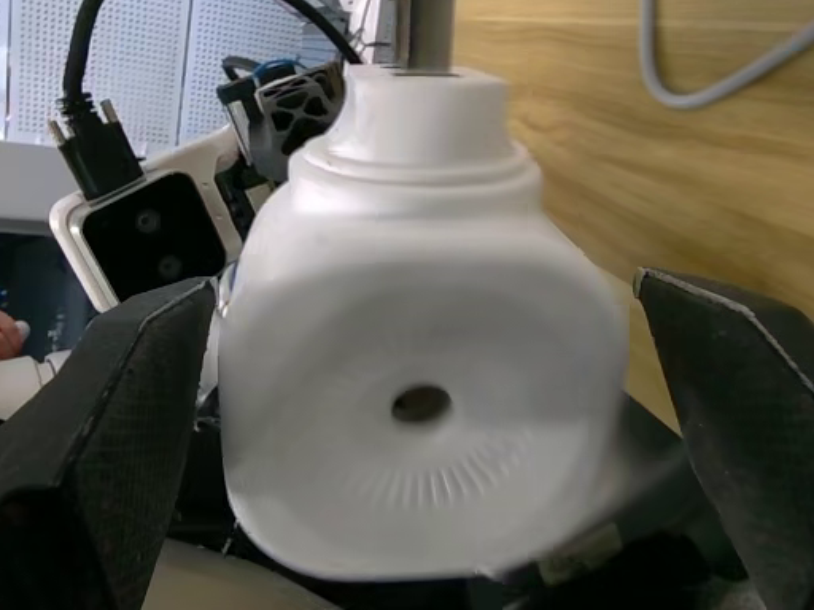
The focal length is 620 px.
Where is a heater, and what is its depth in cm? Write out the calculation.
Pixel: (414, 394)
Opposite edges: (401, 21), (436, 575)
Apparent size = sqrt((436 - 401)**2 + (575 - 21)**2) = 555 px
Real size ~ 8.4 cm
Depth = focal length * real size / apparent size = 620 * 8.4 / 555 = 9.4 cm
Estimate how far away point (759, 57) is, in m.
0.285
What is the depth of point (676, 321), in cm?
9.1
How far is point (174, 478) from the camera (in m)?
0.080
